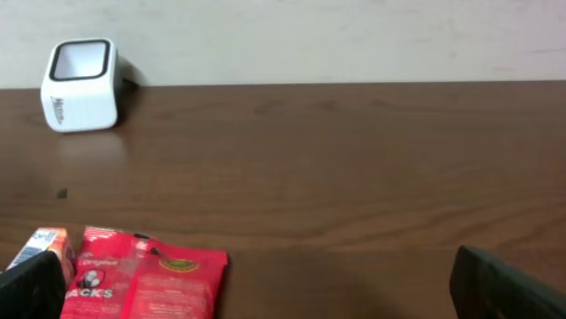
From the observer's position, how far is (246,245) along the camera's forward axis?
32.3cm

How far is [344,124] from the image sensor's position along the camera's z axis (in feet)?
1.642

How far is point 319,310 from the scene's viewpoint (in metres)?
0.275

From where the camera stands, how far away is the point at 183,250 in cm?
30.1

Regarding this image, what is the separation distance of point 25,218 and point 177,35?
0.337 metres

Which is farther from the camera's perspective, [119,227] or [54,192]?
[54,192]

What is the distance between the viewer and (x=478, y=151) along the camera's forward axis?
0.451 meters

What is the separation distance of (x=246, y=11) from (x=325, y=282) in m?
0.405

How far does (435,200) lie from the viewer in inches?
14.92

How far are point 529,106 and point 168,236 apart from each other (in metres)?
0.507

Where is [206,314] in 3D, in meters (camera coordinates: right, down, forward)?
(-0.048, 0.096, 0.240)

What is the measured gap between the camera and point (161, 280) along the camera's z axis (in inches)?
9.83

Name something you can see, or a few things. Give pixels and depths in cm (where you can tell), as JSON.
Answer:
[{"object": "orange-and-white packet", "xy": [41, 245]}, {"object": "dark wooden table", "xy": [373, 182], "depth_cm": 40.0}, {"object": "white scanner", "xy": [82, 83], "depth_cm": 45.3}, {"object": "red snack packet", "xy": [145, 293], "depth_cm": 23.9}]

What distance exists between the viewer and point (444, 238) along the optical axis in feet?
1.106

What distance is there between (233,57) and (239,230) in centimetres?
33.1

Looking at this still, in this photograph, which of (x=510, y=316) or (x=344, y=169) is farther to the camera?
(x=344, y=169)

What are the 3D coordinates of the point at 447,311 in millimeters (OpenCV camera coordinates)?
(113, 104, 279)

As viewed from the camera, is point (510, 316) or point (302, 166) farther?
point (302, 166)
